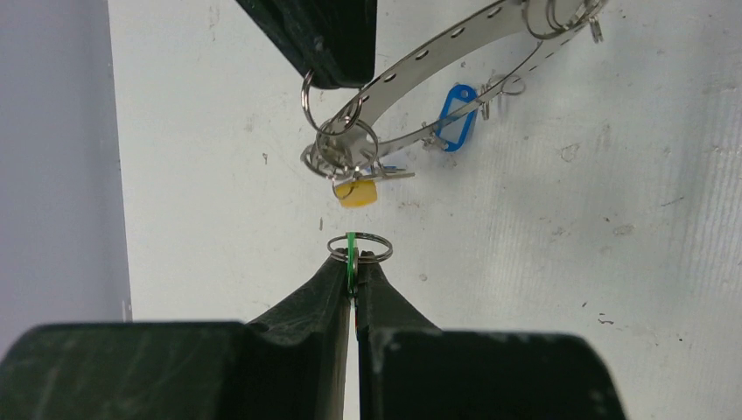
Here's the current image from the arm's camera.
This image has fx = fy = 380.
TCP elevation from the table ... 6.2in
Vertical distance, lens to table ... 11.0in
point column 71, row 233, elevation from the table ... 1.9in
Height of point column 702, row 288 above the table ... 0.0in
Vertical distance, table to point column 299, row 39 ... 7.8in
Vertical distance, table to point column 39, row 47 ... 2.4in
